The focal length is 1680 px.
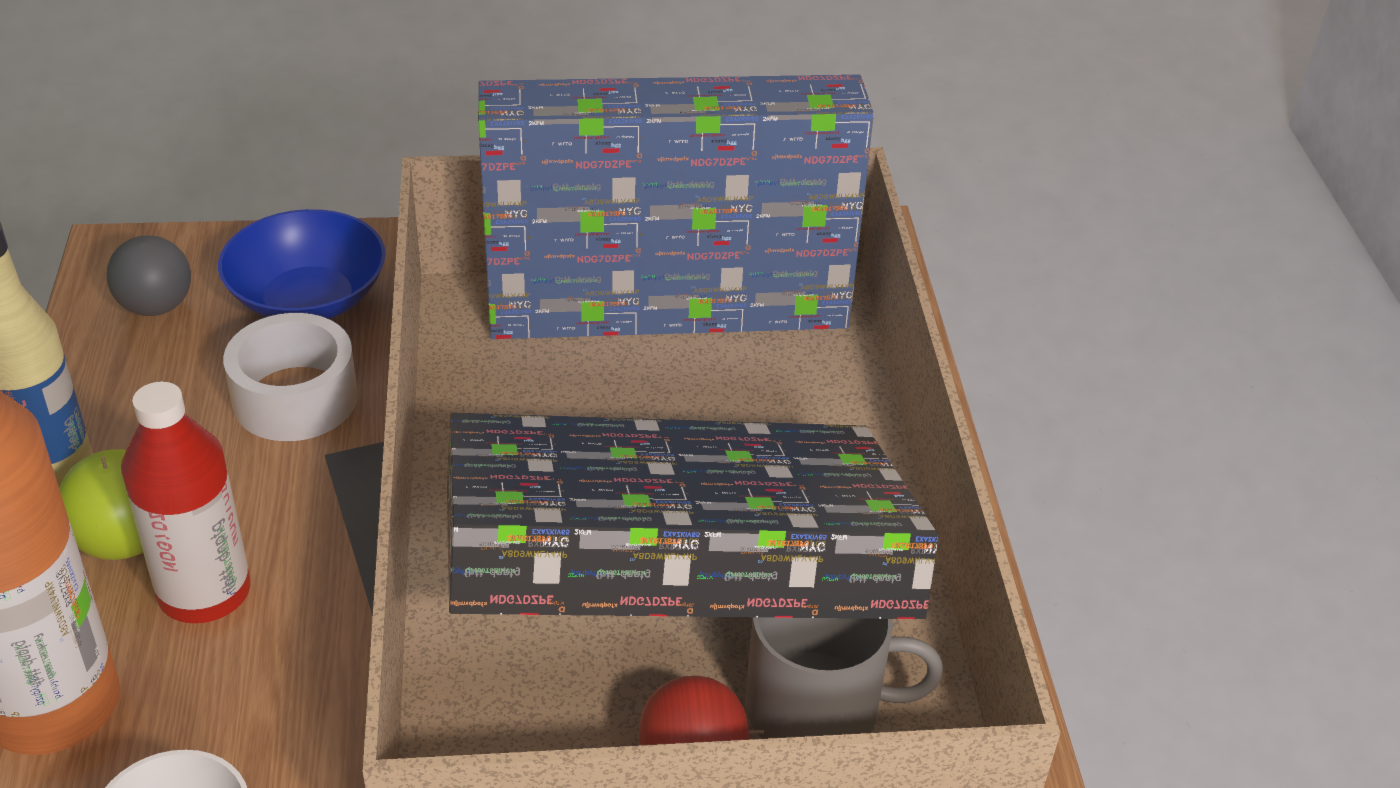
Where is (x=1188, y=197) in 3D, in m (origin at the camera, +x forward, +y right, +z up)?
(2.811, 0.819, 0.329)

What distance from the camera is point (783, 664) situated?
1.042 meters

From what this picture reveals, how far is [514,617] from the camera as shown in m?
1.173

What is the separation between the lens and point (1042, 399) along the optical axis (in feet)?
7.954

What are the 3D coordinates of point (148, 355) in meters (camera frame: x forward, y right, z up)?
(1.364, -0.449, 0.031)

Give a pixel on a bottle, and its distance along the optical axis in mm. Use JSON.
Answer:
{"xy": [184, 510], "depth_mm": 1089}

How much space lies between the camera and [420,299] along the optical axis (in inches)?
56.12

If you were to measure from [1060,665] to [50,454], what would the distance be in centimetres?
128.5

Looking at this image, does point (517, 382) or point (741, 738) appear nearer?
point (741, 738)

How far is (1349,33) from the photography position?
274.7cm

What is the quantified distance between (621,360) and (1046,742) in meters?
0.532

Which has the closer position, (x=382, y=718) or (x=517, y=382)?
(x=382, y=718)

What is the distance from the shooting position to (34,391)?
1168 mm

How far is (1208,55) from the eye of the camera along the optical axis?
3.155 m

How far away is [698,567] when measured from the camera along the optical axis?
39.55 inches

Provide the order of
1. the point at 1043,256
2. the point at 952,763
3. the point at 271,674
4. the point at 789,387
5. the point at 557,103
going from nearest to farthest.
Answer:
the point at 952,763 → the point at 271,674 → the point at 557,103 → the point at 789,387 → the point at 1043,256

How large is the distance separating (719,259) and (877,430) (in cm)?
18.8

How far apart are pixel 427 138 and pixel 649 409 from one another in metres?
1.637
